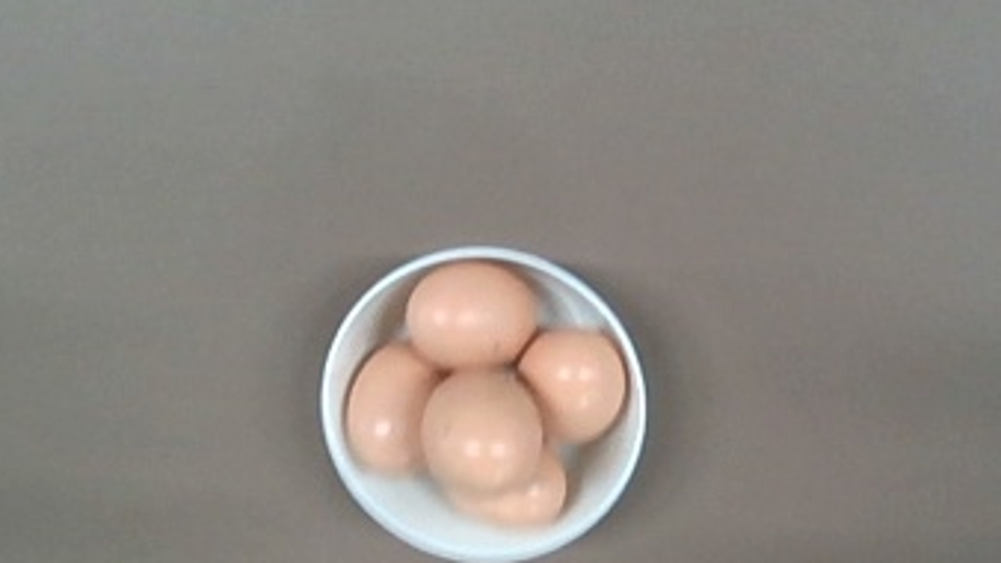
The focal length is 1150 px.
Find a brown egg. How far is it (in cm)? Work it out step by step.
Location: (469, 309)
Endpoints: (407, 315), (534, 315)
Size in pixels = 534 - 407 = 127 px
Actual size ≈ 4.6 cm
Depth = focal length * actual size / size in pixels = 1150 * 4.6 / 127 = 41.7 cm
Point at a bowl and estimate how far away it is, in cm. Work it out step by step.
Location: (410, 505)
Endpoints: (321, 404), (644, 404)
Size in pixels = 644 - 321 = 323 px
Actual size ≈ 12.0 cm
Depth = focal length * actual size / size in pixels = 1150 * 12.0 / 323 = 42.7 cm
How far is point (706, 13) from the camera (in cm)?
41.7
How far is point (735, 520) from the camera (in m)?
0.482
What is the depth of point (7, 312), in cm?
46.5
